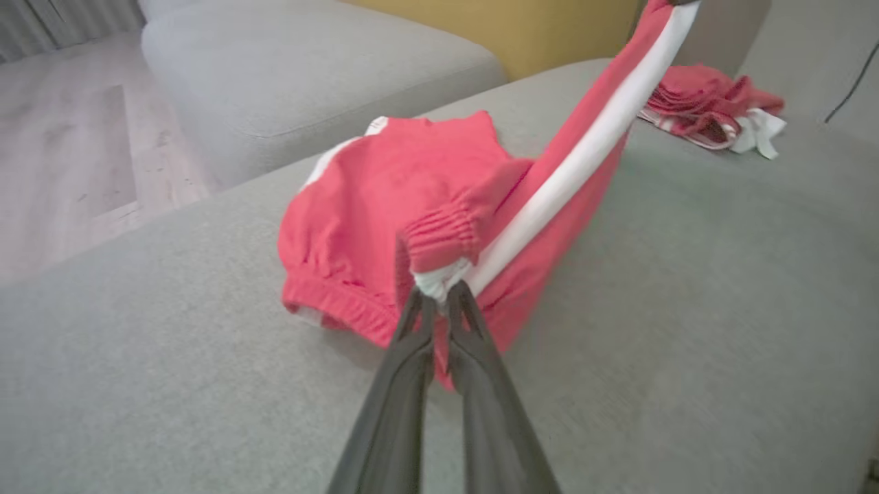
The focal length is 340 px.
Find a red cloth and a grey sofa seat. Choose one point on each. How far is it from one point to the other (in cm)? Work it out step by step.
Red cloth: pixel (697, 97), depth ≈ 32.1 cm
Grey sofa seat: pixel (694, 362), depth ≈ 19.1 cm
Difference in the image plane ≈ 24.6 cm
Depth difference = 32.1 − 19.1 = 13.0 cm
Total distance = √(difference in the image plane² + depth difference²) = √(24.6² + 13.0²) = 27.8 cm
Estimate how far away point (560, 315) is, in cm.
20.7
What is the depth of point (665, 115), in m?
0.35
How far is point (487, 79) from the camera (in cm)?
66.8
